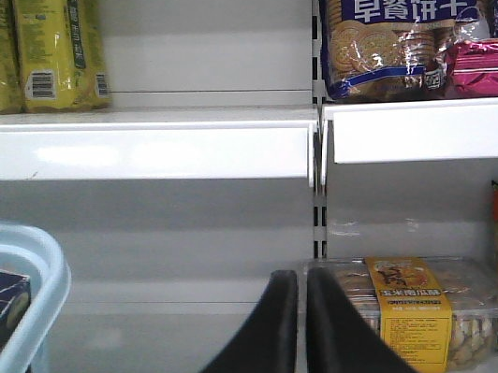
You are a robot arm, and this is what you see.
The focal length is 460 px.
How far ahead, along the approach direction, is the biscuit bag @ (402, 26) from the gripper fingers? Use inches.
Around 15.7 inches.
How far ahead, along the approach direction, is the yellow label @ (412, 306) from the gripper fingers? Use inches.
Around 11.6 inches.
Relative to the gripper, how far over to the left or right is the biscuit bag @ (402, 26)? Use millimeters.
Right: 111 millimeters.
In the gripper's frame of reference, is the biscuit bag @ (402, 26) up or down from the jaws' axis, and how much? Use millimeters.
Up: 53 millimeters.
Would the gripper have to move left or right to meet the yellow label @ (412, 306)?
Right.
